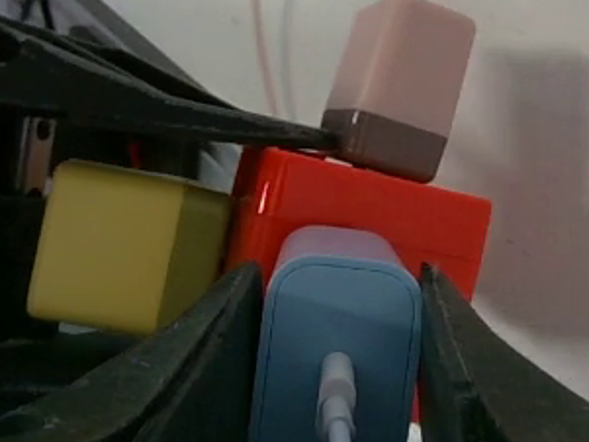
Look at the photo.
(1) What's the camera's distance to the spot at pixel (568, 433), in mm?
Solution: Looks like 71 millimeters.
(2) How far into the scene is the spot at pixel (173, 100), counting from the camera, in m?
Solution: Maybe 0.180 meters.
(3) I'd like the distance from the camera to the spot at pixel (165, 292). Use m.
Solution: 0.189 meters or so.
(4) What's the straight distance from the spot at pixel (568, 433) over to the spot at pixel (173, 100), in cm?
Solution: ~13.0 centimeters
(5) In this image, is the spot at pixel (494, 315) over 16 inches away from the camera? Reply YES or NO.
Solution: NO
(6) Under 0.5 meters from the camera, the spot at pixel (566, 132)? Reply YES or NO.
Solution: YES
